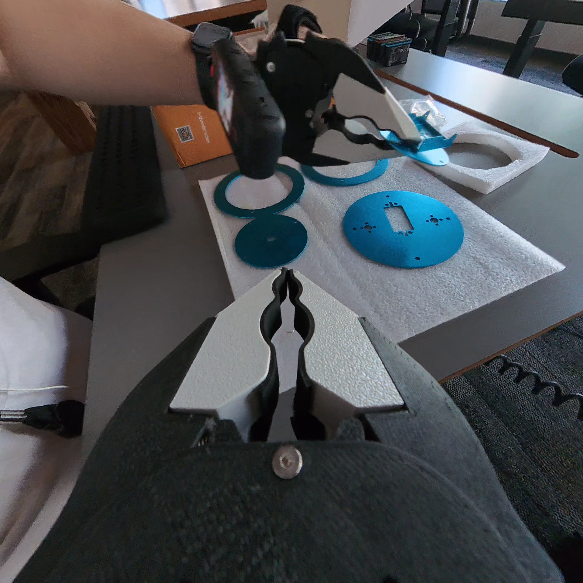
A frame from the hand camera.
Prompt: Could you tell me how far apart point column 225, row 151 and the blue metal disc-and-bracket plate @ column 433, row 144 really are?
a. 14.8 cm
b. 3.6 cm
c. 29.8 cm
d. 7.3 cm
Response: c.

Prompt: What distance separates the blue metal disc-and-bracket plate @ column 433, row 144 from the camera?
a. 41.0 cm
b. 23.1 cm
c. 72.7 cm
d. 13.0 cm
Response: b.

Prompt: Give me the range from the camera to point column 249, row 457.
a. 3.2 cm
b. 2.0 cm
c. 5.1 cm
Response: c.

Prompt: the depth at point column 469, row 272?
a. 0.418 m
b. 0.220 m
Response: b.

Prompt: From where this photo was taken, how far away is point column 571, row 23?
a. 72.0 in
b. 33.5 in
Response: b.

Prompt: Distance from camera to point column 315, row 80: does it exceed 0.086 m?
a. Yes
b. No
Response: a.

